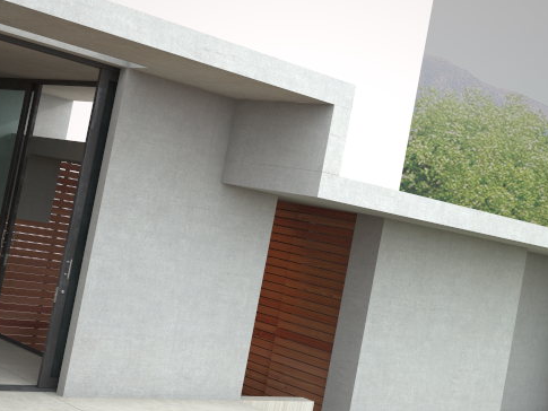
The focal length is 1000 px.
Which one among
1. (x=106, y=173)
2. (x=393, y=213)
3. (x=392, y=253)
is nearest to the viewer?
(x=106, y=173)

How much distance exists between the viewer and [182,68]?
914 cm

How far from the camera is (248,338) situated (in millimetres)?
11305

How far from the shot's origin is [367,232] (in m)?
12.8

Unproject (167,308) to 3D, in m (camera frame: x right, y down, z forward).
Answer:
(-1.11, 1.08, 10.50)

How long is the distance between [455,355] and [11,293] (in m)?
6.61

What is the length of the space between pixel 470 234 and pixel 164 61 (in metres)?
5.66

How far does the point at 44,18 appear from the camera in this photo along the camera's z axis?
25.5ft

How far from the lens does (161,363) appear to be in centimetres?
1052

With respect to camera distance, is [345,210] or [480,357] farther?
[480,357]

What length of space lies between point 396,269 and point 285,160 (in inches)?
134

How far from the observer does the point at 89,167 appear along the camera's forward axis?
990cm

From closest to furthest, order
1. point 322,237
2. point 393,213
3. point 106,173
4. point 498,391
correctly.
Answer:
1. point 106,173
2. point 393,213
3. point 322,237
4. point 498,391

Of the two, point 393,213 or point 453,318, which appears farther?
point 453,318

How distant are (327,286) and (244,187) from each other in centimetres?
300

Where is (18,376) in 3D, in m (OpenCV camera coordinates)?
(-2.58, 1.73, 10.23)

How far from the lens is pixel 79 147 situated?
13.0 metres

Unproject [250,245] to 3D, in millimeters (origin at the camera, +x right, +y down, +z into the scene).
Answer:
(-263, 445, 11168)

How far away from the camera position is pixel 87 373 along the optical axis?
993 cm

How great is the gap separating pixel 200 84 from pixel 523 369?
33.5 ft

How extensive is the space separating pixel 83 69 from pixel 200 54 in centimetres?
259

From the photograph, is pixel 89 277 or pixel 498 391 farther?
pixel 498 391

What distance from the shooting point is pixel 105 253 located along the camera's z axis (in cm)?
991
